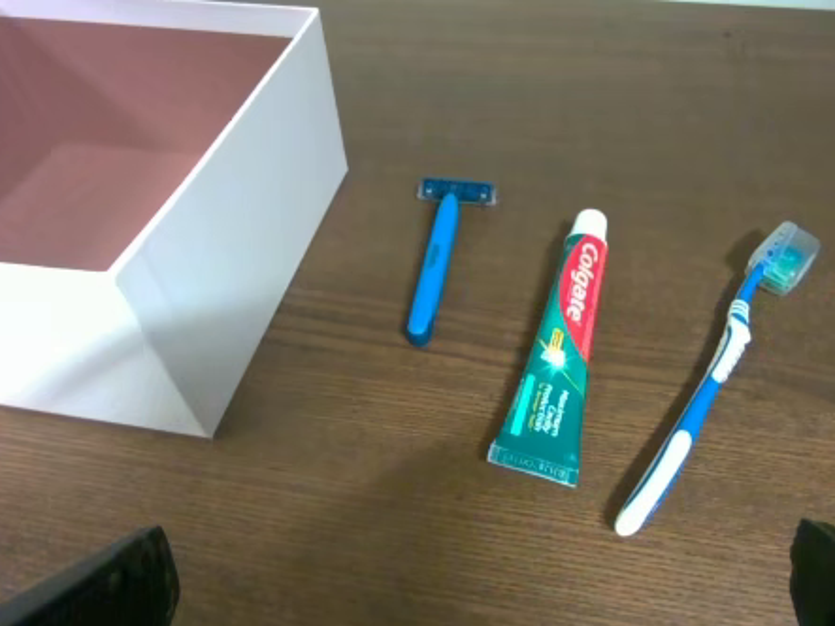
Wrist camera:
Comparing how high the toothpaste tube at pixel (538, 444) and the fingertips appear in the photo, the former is higher.
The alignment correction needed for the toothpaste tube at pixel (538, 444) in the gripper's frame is 26 millimetres right and 64 millimetres down.
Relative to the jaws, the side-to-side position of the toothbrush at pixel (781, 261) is 150 millimetres right.
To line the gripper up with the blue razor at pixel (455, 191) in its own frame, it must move 4 millimetres up.
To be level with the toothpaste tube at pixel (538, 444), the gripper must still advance 125 millimetres.
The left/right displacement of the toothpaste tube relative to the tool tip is 26 millimetres right.
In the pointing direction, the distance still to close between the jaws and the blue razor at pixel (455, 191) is 271 millimetres.
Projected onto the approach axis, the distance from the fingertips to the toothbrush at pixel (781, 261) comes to 212 millimetres.
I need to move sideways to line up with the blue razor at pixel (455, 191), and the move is 9 millimetres left.
